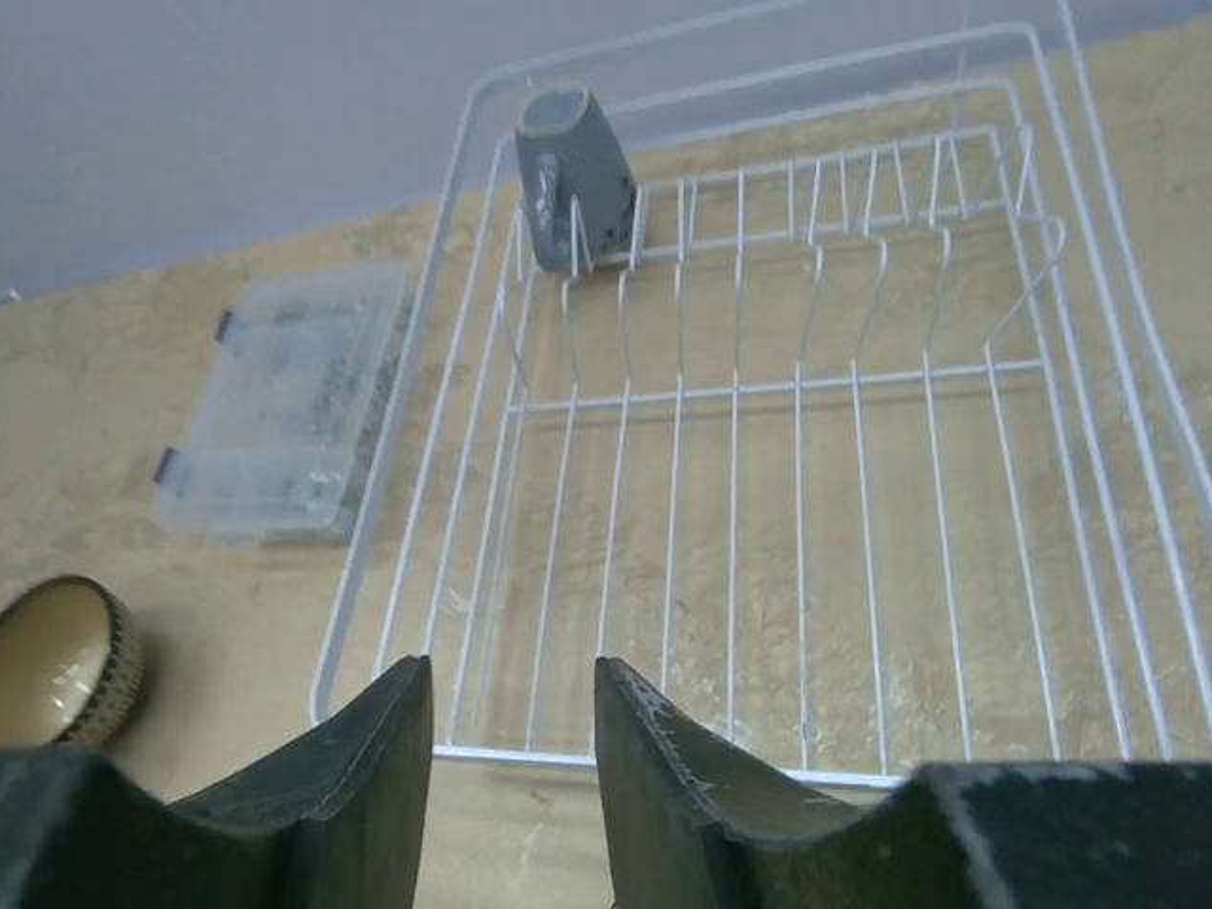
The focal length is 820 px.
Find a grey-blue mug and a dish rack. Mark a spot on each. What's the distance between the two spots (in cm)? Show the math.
Grey-blue mug: pixel (567, 146), depth ~ 45.6 cm
Dish rack: pixel (796, 463), depth ~ 42.4 cm
Offset in the image plane ~ 21.1 cm
Depth offset = 45.6 - 42.4 = 3.2 cm
Straight-line distance = sqrt(offset in the image plane**2 + depth offset**2) = sqrt(21.1**2 + 3.2**2) = 21.3 cm
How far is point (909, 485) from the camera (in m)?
0.397
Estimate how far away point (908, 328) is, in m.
0.441
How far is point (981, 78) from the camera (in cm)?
50.8
